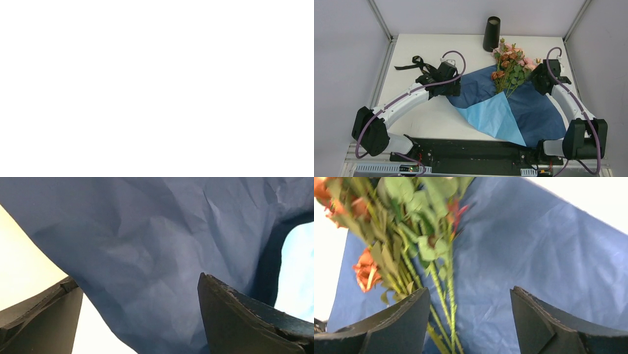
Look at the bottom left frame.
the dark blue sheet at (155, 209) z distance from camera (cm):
24.0
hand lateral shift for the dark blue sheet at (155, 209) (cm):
right 1.3
